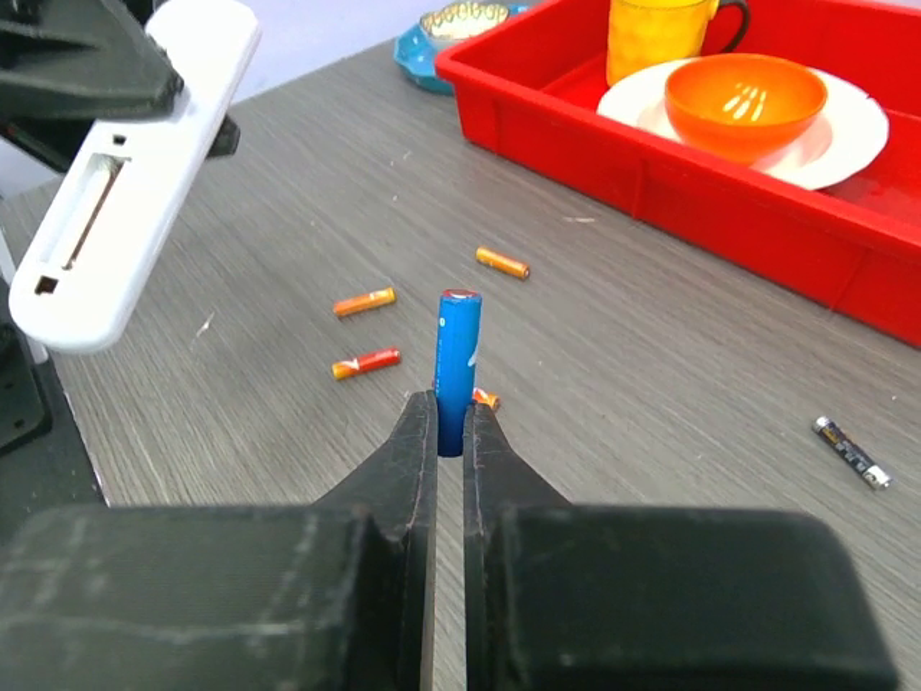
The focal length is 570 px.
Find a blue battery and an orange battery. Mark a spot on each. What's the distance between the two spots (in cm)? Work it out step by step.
Blue battery: at (462, 305), depth ≈ 13.5 cm
Orange battery: at (382, 359), depth ≈ 35.8 cm
Offset across the image ≈ 5.4 cm
Depth offset = 35.8 − 13.5 = 22.3 cm
Total distance = √(offset across the image² + depth offset²) = √(5.4² + 22.3²) = 22.9 cm
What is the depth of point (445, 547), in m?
0.283
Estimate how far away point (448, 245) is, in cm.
43.5
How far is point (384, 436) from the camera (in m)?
0.330
